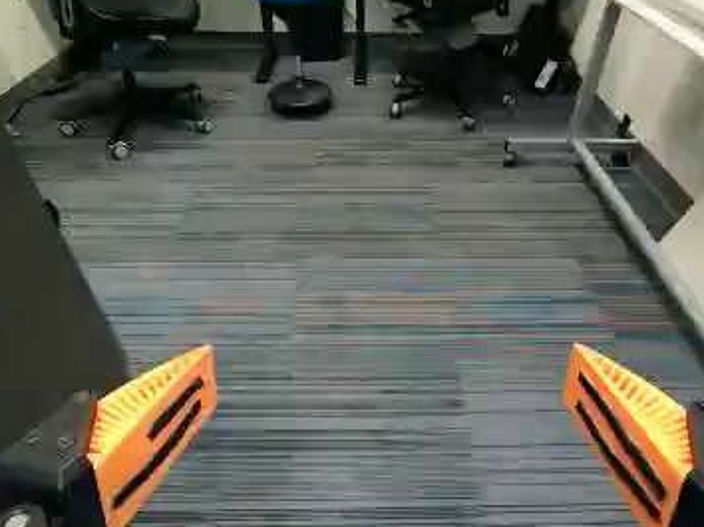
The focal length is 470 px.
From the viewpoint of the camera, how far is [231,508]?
989mm

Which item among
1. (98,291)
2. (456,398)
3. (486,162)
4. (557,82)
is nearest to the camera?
(456,398)

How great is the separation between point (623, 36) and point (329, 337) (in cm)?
187.8

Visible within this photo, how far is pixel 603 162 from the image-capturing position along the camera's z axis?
1.915 meters

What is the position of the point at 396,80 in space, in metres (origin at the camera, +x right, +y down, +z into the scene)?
(0.244, -0.998, 2.522)

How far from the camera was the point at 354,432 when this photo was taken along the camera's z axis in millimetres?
1098

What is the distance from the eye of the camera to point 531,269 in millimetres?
1471

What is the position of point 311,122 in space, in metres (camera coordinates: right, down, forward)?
(-0.191, -0.677, 2.239)

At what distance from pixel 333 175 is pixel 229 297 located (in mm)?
712

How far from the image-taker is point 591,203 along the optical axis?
172.0 cm

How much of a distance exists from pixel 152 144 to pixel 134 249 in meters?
0.720

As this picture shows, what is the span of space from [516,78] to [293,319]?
6.774 feet

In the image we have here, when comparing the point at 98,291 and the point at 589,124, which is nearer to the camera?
the point at 98,291

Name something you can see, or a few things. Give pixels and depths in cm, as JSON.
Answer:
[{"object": "carpet", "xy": [341, 333], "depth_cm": 131.0}]

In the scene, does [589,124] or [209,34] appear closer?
[589,124]

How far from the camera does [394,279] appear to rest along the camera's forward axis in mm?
1457

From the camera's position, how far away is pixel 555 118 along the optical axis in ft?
7.365

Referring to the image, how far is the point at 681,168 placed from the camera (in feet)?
5.304
